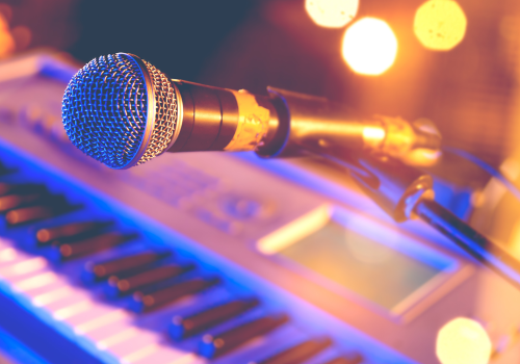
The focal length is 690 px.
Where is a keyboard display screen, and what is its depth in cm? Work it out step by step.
Pixel: (361, 263)
Edge pixels: (282, 249), (423, 284)
Size in the image = √((423 - 282)² + (284 - 249)²) = 145 px
Real size ≈ 11.2 cm
Depth = focal length · real size / size in the image = 690 · 11.2 / 145 = 53.3 cm
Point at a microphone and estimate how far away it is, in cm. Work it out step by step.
Pixel: (215, 119)
Edge pixels: (62, 103), (437, 140)
Size in the image = √((437 - 62)² + (140 - 103)²) = 377 px
Real size ≈ 16.4 cm
Depth = focal length · real size / size in the image = 690 · 16.4 / 377 = 30.0 cm
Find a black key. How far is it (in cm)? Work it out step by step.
Pixel: (238, 336)
Edge pixels: (200, 352), (288, 317)
Size in the image = √((288 - 200)² + (352 - 317)²) = 95 px
Real size ≈ 6.1 cm
Depth = focal length · real size / size in the image = 690 · 6.1 / 95 = 44.3 cm
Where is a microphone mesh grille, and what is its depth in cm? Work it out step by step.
Pixel: (118, 110)
Edge pixels: (67, 88), (173, 134)
Size in the image = √((173 - 67)² + (134 - 88)²) = 116 px
Real size ≈ 5.0 cm
Depth = focal length · real size / size in the image = 690 · 5.0 / 116 = 29.7 cm
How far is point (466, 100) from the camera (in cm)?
64.7
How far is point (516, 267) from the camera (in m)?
0.32
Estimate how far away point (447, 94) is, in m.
0.66
